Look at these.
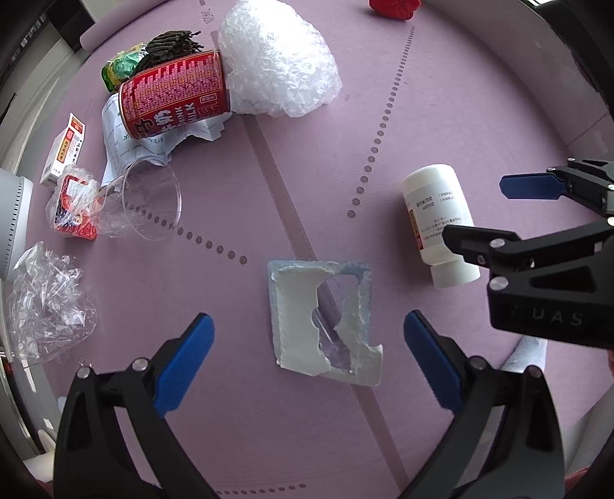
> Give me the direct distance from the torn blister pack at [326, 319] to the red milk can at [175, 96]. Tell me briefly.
roughly 0.20 m
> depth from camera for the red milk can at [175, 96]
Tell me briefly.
Its depth is about 0.13 m.
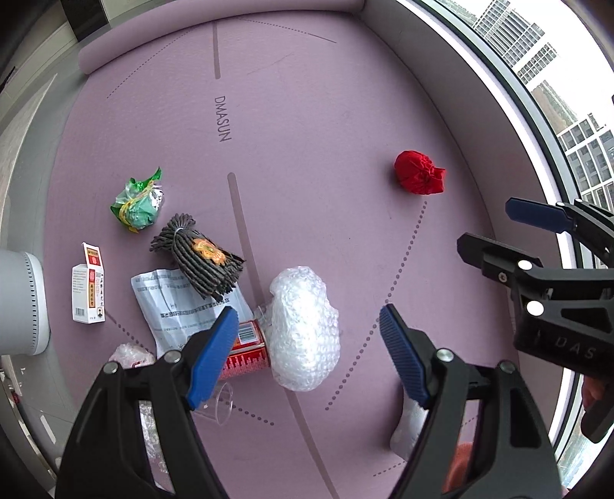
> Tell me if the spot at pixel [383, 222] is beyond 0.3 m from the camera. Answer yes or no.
yes
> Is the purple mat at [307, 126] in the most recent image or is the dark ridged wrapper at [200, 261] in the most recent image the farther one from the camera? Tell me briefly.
Probably the purple mat.
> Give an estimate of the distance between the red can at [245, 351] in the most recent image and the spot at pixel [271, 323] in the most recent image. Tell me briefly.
My estimate is 0.04 m.
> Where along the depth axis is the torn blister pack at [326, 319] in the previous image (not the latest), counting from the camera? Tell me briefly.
That's 0.15 m.
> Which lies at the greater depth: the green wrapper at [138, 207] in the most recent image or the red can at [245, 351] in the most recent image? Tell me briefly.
The green wrapper.
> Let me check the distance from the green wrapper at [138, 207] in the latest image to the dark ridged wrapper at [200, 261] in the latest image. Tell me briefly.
I'd say 0.14 m.
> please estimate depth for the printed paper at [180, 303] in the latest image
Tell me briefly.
0.28 m or so.
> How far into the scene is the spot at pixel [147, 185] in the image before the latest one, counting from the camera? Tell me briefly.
Its depth is about 0.18 m.
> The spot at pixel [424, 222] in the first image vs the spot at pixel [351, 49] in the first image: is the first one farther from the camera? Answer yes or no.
no
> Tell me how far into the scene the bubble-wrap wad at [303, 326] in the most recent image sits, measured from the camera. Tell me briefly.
Its depth is about 0.23 m.
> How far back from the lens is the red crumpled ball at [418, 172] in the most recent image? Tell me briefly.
Somewhere near 0.33 m.
